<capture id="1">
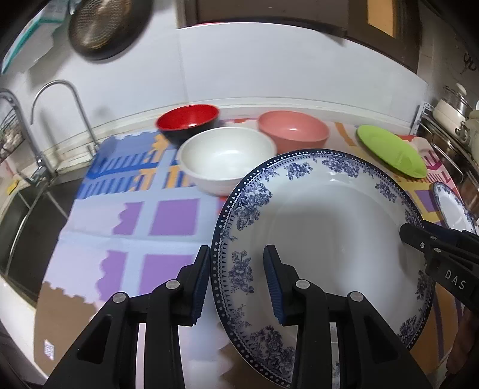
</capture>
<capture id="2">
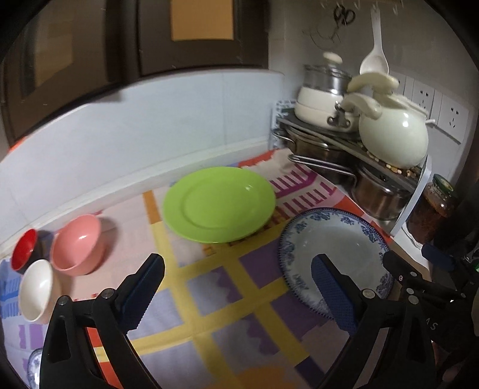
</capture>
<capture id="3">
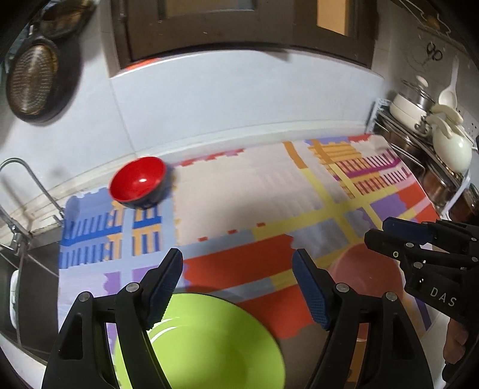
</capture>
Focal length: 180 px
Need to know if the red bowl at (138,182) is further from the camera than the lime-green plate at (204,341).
yes
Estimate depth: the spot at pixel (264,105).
around 373 millimeters
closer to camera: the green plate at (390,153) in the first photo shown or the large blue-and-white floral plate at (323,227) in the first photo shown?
the large blue-and-white floral plate
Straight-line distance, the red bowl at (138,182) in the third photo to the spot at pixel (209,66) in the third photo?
around 273 millimeters
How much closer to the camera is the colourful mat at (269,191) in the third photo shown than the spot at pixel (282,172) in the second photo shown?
98 millimeters
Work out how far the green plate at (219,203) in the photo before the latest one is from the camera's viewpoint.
around 356 millimeters
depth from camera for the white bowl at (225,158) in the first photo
around 276 millimeters
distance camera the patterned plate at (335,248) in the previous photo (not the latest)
around 269 millimeters
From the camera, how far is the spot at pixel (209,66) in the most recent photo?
around 273 millimeters
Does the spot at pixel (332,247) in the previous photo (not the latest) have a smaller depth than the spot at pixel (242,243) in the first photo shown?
no
